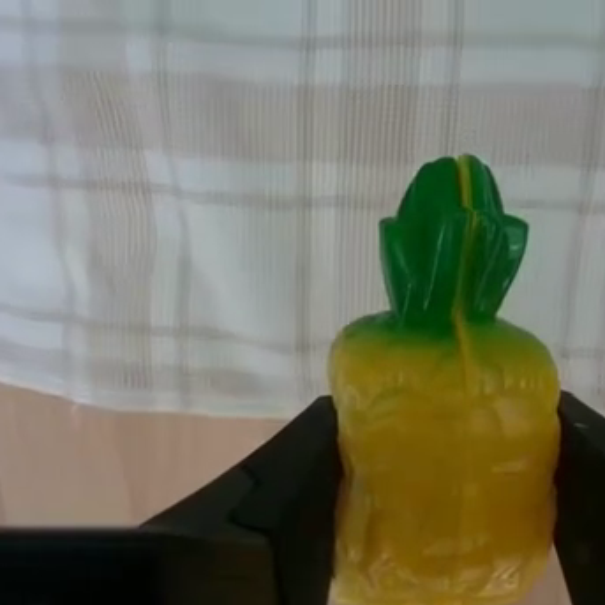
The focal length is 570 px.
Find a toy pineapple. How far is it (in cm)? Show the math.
Location: (441, 373)
Edge pixels: (332, 392), (558, 387)
Size in pixels = √((558 − 332)² + (392 − 387)²) = 226 px
Actual size ≈ 3.5 cm
Distance = focal length × actual size ÷ size in pixels = 570 × 3.5 ÷ 226 = 8.8 cm
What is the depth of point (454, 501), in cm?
8.4
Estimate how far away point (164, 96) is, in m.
0.148
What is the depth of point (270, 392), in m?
0.163
